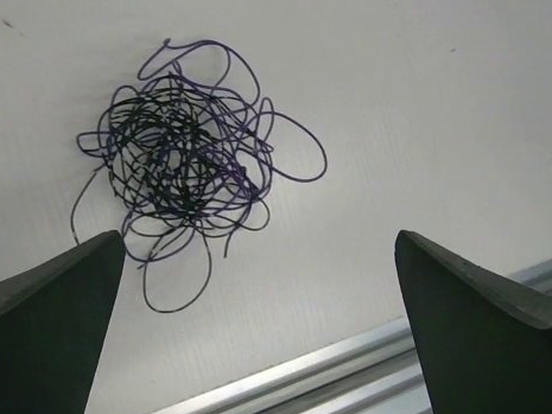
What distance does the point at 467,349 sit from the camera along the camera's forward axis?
9.9cm

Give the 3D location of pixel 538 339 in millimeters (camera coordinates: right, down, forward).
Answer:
(41, 21, 73)

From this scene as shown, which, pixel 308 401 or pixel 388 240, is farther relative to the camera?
pixel 388 240

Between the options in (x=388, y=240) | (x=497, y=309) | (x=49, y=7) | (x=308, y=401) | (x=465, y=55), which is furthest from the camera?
(x=465, y=55)

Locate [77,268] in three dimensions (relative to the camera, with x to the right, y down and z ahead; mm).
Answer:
(-49, 15, 112)

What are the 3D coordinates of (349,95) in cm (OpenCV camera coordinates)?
(5.7, -8.9, 36.9)

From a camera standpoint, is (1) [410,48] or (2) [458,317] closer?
(2) [458,317]

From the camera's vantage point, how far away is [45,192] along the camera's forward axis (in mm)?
293

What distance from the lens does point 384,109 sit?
38.0cm

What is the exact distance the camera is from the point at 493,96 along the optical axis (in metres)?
0.42

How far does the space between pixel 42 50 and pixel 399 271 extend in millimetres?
272

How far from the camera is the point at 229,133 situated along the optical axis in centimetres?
33.3

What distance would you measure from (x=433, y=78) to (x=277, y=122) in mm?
152

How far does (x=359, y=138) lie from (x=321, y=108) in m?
0.04

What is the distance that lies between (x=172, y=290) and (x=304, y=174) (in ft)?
0.42

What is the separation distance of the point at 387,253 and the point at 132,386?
216 millimetres

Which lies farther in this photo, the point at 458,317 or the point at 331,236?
the point at 331,236

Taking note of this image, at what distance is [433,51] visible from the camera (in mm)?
398

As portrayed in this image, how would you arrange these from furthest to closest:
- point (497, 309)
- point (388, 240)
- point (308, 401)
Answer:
point (388, 240) > point (308, 401) > point (497, 309)

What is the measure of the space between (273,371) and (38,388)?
27.0 centimetres

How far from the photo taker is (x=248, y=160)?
339 mm

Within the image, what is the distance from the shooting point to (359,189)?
37.1cm

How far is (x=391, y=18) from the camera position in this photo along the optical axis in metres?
0.38
